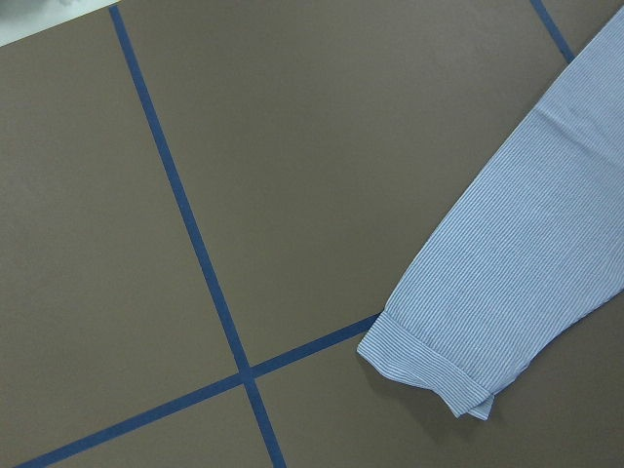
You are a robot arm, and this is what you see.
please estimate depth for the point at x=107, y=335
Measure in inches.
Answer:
about 15.7 in
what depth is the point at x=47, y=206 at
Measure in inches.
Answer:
about 16.7 in
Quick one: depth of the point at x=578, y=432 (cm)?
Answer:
about 37.2 cm
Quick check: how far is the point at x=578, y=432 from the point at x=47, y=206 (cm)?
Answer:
about 50.8 cm
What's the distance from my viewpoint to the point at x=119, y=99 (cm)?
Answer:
about 44.6 cm
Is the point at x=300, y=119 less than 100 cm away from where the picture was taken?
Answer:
yes
